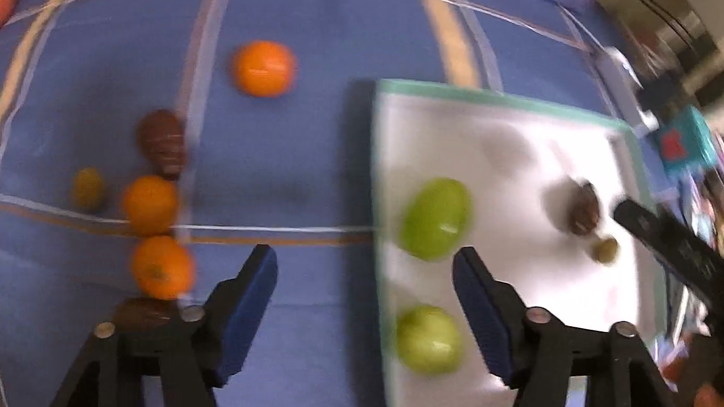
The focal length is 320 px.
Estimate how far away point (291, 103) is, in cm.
21.5
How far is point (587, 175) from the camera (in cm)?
25.3
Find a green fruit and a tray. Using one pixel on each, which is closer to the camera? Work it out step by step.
Green fruit: pixel (436, 221), depth ~ 16.9 cm
Tray: pixel (520, 153), depth ~ 24.1 cm
Comparison: 16.9 < 24.1
Closer to the camera: green fruit
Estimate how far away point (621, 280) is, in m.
0.220
